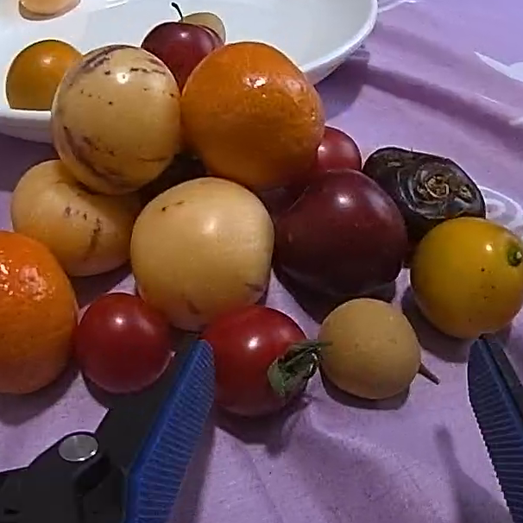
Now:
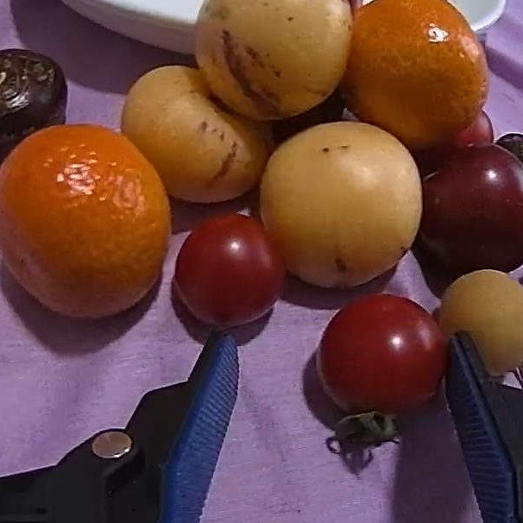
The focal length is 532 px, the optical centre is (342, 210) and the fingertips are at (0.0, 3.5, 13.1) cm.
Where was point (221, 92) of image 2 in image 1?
[81, 177]
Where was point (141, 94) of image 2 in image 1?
[20, 191]
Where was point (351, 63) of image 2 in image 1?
[185, 125]
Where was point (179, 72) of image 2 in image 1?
[49, 166]
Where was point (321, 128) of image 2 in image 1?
[170, 190]
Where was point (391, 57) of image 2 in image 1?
[213, 112]
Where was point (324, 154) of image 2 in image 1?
[163, 213]
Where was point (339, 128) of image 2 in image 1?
[182, 187]
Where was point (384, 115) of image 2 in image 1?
[223, 165]
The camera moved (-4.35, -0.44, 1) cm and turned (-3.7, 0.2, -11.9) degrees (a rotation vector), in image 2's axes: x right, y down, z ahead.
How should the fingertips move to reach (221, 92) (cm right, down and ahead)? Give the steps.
In image 1: (81, 177)
Lens distortion: too large to triangulate
Depth ≈ 13.5 cm
Right of the camera ≈ -3.2 cm
Down from the camera ≈ -3.1 cm
From the fingertips = (right, down, depth) - fingertips = (-3.2, -3.1, 13.5) - (0.0, 3.5, 13.1) = (-3.2, -6.6, 0.4) cm
Would the fingertips close on that exact spot? no
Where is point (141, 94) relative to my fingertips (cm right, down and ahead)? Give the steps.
In image 1: (20, 191)
Lens distortion: too large to triangulate
Depth ≈ 13.3 cm
Right of the camera ≈ -5.4 cm
Down from the camera ≈ -3.1 cm
From the fingertips = (right, down, depth) - fingertips = (-5.4, -3.1, 13.3) - (0.0, 3.5, 13.1) = (-5.4, -6.6, 0.2) cm
Would the fingertips close on that exact spot? no
